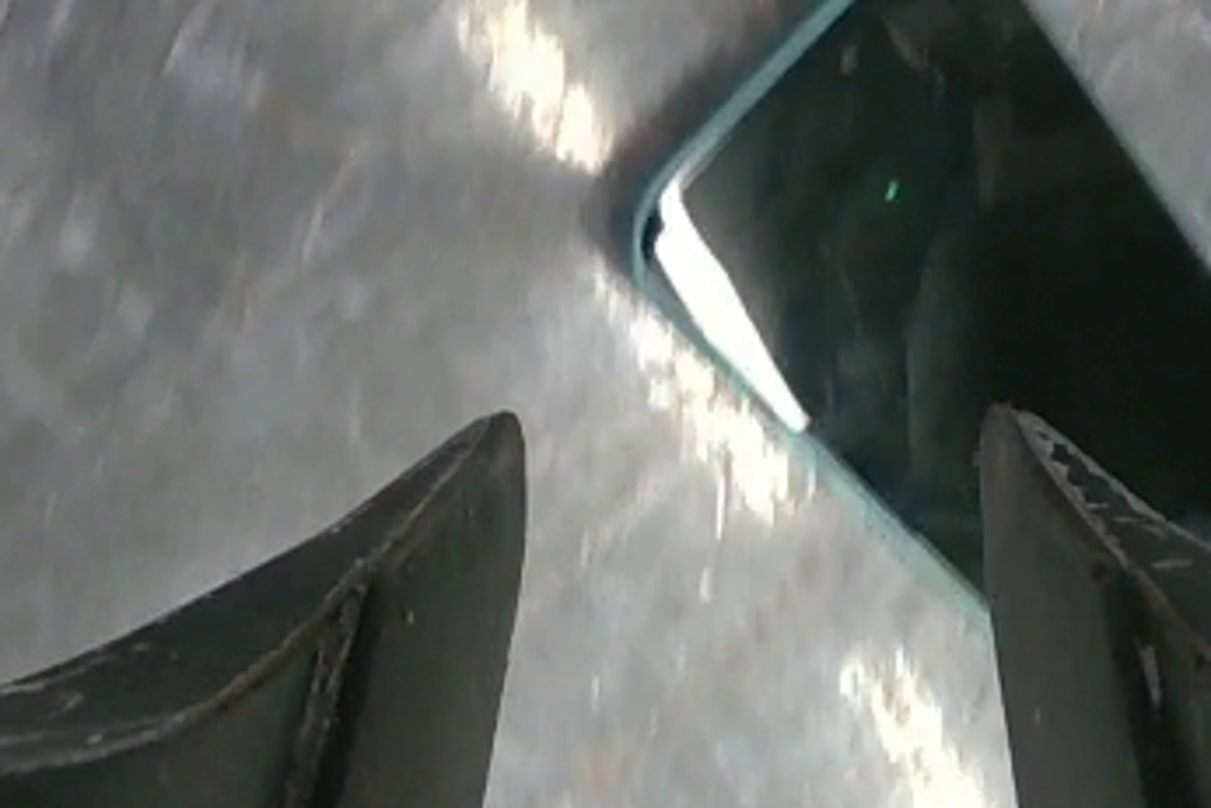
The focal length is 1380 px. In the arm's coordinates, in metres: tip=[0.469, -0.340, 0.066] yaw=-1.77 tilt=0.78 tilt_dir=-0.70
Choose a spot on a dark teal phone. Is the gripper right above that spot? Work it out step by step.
Dark teal phone: pixel (911, 239)
Going straight down, the gripper lands at: (596, 326)
Offset right in the picture ≈ 0.050 m
Offset up in the picture ≈ 0.008 m
Picture right, in the arm's axes = (cos(yaw), sin(yaw)) = (cos(-1.77), sin(-1.77)) = (-0.198, -0.980)
Picture up, in the arm's axes = (-sin(yaw), cos(yaw)) = (0.980, -0.198)
Move = offset right * picture right + offset up * picture up = 0.050 * (-0.198, -0.980) + 0.008 * (0.980, -0.198) = (-0.002, -0.051) m
Target = tip + move = (0.469, -0.340) + (-0.002, -0.051) = (0.467, -0.391) m
Length of the move = sqrt((-0.002)^2 + (-0.051)^2) = 0.051 m
Lined up (within 0.02 m)? 0.051 >= 0.02, so no
